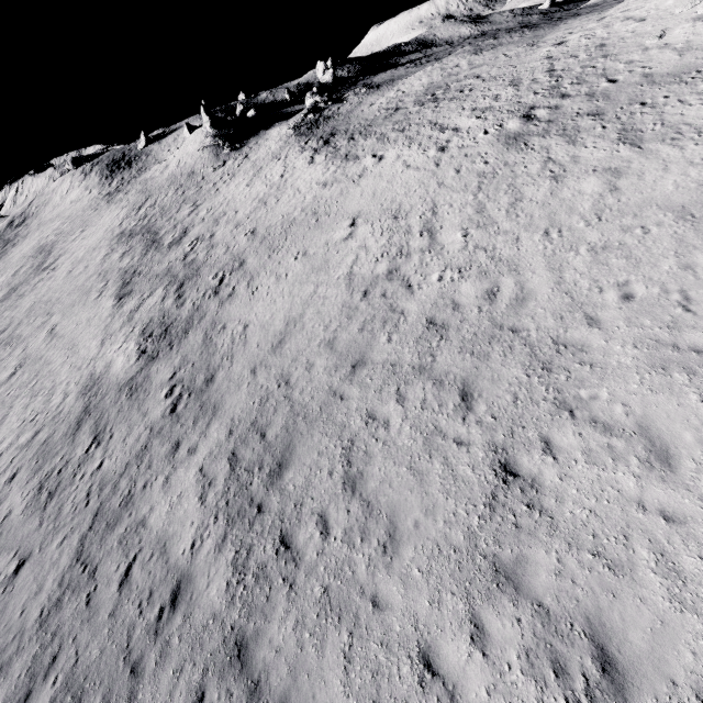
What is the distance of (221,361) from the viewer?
50.9ft

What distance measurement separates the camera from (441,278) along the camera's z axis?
13.9 meters

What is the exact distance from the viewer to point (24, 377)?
71.6 feet

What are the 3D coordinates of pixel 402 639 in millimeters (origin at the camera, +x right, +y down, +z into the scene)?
(982, 5544, 6758)

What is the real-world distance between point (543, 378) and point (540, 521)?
3.77 metres

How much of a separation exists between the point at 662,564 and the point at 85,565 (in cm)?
1434

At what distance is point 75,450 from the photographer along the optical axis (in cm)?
1475

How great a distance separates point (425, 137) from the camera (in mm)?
23219

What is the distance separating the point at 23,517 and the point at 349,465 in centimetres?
1264

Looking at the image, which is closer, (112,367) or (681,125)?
(681,125)

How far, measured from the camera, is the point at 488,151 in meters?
18.7

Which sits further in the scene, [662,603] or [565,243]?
[565,243]

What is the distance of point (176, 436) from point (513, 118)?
23.5 metres

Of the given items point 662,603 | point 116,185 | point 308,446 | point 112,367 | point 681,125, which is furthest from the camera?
point 116,185

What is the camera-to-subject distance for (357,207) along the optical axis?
20719 mm

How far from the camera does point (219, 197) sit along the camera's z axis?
33031 mm

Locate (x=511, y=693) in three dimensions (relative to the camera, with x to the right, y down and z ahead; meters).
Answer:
(2.61, 5.59, 5.75)

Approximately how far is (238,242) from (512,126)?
17624mm

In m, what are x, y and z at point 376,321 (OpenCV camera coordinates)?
(0.97, -1.18, 13.77)

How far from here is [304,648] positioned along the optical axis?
7203 millimetres

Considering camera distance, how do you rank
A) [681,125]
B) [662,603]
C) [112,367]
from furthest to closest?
[112,367] > [681,125] > [662,603]

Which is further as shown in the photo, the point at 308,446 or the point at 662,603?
the point at 308,446

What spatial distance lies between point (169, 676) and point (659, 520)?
414 inches
